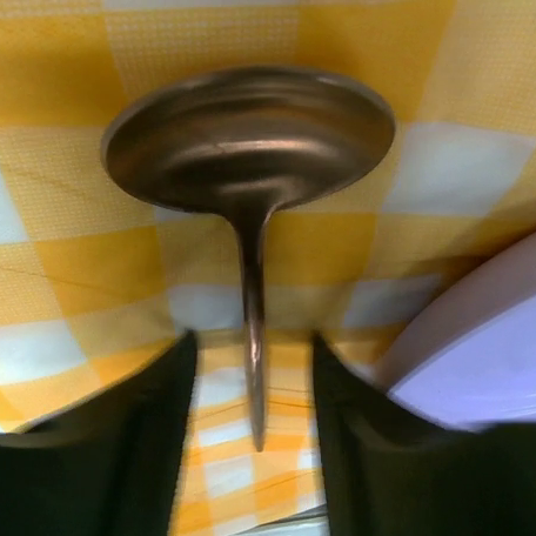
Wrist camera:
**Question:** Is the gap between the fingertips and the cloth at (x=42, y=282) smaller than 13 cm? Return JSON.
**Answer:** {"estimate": true}

